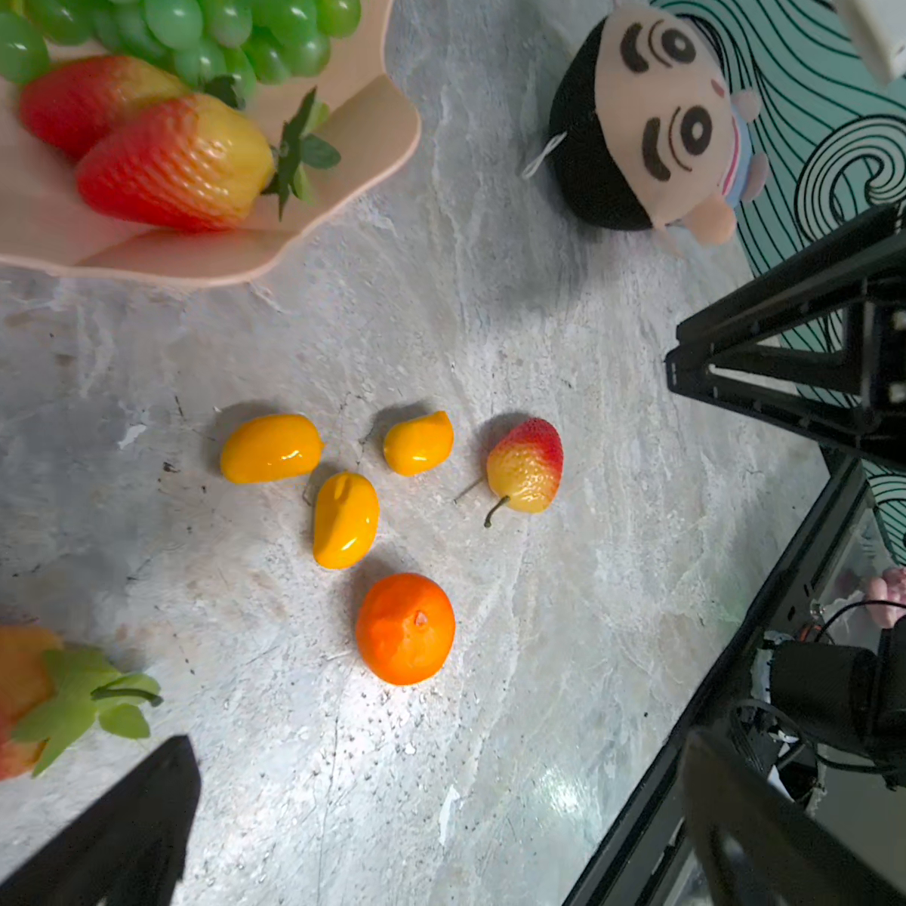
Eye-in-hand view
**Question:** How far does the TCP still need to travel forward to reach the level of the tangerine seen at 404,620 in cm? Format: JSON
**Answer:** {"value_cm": 9.2}

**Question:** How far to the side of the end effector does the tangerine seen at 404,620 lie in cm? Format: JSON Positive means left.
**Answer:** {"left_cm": 1.5}

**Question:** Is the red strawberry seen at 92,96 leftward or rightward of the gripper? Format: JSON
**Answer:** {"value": "left"}

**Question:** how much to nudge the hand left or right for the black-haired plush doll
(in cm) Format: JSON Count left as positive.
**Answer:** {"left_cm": -11.7}

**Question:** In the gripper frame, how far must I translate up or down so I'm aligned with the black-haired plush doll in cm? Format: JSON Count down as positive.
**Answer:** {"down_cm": -10.2}

